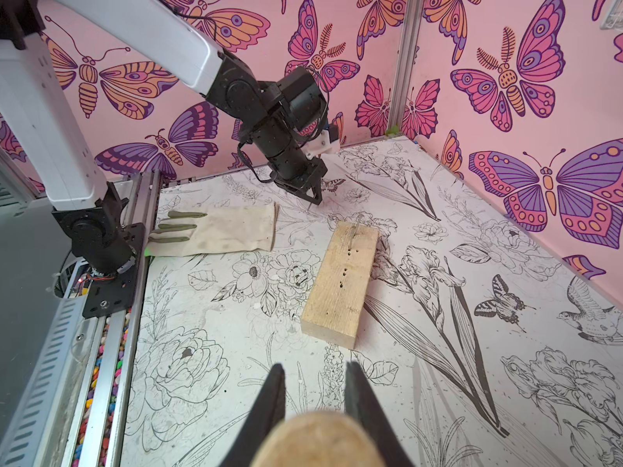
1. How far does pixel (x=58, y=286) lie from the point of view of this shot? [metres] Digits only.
0.477
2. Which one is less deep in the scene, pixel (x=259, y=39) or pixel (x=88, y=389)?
pixel (x=88, y=389)
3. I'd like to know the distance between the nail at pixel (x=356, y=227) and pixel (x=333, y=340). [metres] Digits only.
0.200
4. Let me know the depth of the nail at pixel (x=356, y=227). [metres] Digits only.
0.493
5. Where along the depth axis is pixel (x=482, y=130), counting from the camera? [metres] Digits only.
0.585
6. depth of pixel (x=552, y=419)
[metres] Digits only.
0.313
